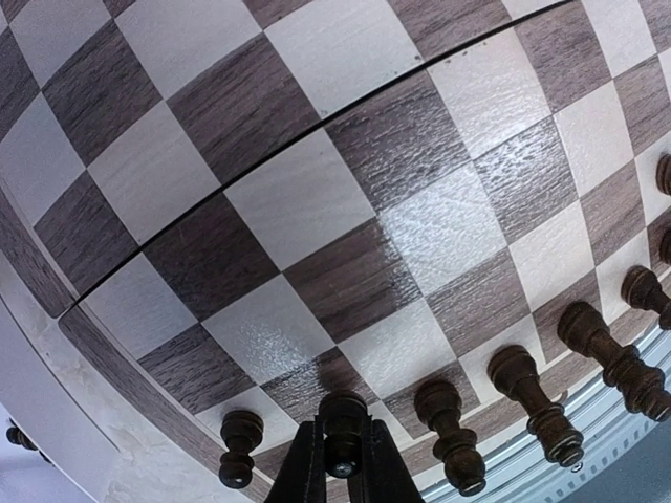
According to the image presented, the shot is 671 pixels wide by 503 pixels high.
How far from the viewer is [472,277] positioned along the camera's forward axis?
0.356ft

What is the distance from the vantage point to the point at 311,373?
4.58 inches

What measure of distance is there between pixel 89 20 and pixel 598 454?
0.361 m

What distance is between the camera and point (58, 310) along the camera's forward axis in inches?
3.97

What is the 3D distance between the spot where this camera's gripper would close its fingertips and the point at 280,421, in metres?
0.038

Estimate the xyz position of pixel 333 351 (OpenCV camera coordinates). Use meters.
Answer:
(-0.001, 0.031, 0.114)

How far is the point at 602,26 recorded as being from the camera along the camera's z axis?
0.266 ft

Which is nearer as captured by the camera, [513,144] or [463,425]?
[513,144]

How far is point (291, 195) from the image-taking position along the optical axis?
9.5 cm

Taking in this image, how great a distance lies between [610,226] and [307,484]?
125mm

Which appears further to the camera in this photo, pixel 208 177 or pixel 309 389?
pixel 309 389

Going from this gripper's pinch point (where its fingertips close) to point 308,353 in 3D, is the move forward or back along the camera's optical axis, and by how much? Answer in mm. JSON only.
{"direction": "forward", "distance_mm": 19}

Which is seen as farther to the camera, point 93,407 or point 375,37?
point 93,407

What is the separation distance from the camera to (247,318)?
107 mm

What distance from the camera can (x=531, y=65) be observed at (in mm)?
86

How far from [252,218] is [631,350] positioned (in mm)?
124

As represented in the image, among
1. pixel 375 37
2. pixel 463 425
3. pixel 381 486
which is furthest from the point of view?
pixel 463 425

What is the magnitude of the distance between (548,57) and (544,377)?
119 millimetres

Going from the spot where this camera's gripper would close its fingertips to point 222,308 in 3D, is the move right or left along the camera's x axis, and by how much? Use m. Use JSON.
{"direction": "left", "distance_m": 0.035}

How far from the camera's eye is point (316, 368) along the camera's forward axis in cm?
11.6

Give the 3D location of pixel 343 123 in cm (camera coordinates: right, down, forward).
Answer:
(0.2, -3.2, 8.9)

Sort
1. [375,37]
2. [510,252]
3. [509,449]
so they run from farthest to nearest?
1. [509,449]
2. [510,252]
3. [375,37]

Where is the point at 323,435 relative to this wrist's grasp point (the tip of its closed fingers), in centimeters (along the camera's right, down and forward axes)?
(-0.5, -0.3, -0.6)

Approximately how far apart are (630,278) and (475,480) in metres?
0.098

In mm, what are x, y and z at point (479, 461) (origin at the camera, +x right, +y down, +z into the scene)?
(42, 62, 92)

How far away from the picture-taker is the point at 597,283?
4.53 inches

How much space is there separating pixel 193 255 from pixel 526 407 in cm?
11.3
